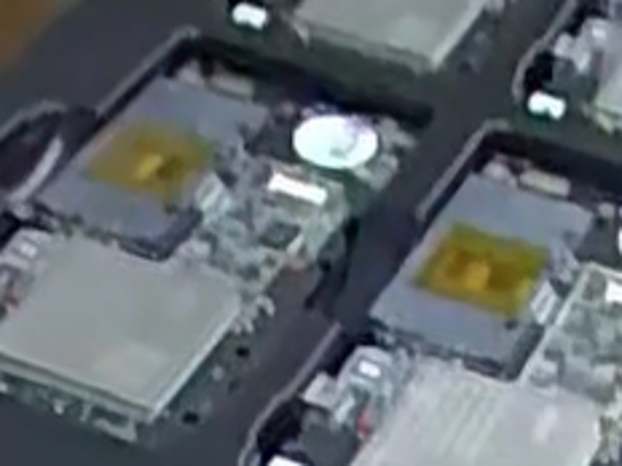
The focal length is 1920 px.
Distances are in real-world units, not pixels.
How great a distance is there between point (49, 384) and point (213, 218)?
0.065 m

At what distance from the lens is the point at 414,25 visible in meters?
0.499

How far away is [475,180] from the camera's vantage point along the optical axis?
456mm

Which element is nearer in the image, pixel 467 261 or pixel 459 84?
pixel 467 261

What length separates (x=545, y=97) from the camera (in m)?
0.483

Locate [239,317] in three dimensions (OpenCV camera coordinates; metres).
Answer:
(-0.015, 0.019, 0.422)

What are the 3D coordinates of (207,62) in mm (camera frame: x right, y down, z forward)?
(-26, -43, 484)

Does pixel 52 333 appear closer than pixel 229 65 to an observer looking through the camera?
Yes

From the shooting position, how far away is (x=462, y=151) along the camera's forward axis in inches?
18.21

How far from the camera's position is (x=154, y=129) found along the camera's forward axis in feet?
1.493

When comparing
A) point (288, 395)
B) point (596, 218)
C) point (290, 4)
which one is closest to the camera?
point (288, 395)

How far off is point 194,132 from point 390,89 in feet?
0.173

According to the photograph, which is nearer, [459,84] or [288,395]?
[288,395]

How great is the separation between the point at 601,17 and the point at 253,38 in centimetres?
9.8

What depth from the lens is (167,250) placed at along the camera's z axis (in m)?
0.431

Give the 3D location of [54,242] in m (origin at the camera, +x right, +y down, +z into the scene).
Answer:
(-0.057, 0.002, 0.432)

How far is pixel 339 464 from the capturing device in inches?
15.12

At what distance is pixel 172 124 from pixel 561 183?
0.094 meters

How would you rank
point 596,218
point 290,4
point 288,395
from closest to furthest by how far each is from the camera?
1. point 288,395
2. point 596,218
3. point 290,4

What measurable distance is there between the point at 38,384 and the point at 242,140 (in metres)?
0.095

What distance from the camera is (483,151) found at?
466mm

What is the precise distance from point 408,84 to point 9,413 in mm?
147

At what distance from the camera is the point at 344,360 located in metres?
0.405
